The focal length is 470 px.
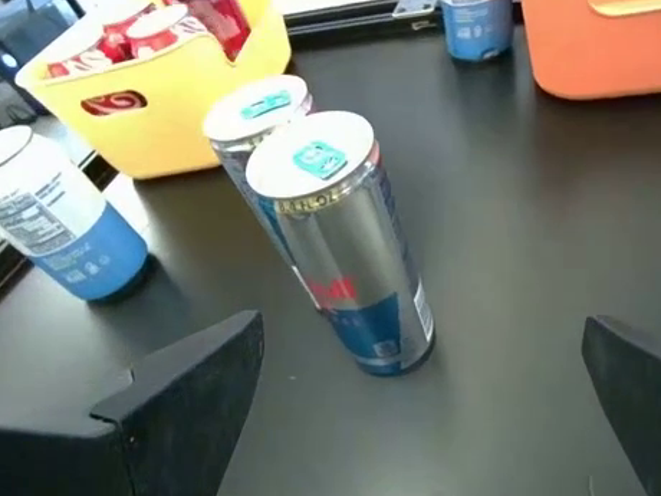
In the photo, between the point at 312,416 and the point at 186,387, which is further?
the point at 312,416

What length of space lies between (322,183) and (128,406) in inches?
4.45

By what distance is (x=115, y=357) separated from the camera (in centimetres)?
33.8

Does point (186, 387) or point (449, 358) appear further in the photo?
point (449, 358)

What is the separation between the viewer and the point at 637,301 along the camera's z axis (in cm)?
23.5

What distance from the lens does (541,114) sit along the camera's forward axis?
369mm

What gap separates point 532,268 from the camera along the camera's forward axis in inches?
10.72

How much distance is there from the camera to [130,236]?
38.1 centimetres

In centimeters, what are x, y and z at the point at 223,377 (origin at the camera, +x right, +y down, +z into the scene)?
(-1.9, 2.4, 8.7)

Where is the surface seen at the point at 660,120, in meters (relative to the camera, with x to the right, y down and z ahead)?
(0.246, -0.096, 0.320)

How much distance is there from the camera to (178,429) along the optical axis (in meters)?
0.074

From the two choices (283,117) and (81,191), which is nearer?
(283,117)

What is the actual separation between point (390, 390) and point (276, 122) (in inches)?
5.91

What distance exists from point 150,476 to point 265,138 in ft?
0.527

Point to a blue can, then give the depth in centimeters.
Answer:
[49,216], 32.6 centimeters

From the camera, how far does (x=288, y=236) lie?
0.187 m

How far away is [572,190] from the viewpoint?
0.993 ft

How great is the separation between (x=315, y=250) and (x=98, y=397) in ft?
0.399
